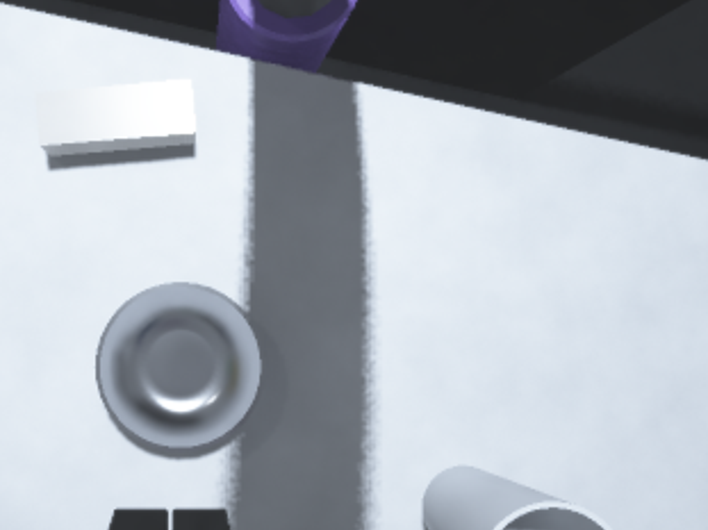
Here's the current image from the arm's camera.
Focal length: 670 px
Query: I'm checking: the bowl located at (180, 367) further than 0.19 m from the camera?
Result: yes
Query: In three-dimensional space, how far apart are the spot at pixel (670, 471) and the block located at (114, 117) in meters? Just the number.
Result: 0.436
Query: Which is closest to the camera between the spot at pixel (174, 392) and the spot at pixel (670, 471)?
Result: spot at pixel (174, 392)
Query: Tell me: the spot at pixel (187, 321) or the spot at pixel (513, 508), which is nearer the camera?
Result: spot at pixel (513, 508)
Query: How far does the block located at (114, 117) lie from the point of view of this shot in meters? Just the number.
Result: 0.392
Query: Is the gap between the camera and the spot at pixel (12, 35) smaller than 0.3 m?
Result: no
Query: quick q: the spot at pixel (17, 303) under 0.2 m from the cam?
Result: no
